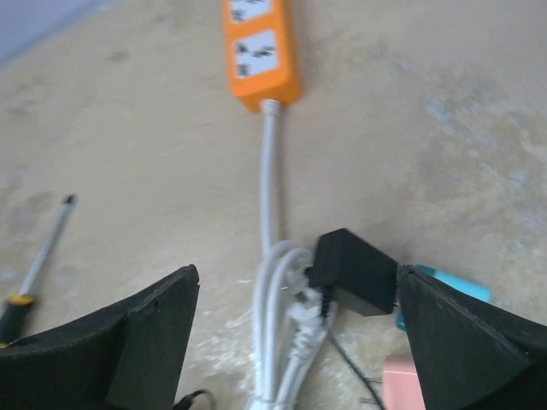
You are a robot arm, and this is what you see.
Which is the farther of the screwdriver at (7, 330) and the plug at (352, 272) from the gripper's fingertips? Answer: screwdriver
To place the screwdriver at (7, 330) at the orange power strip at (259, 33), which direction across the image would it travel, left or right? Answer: right
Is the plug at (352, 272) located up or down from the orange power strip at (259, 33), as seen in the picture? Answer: down
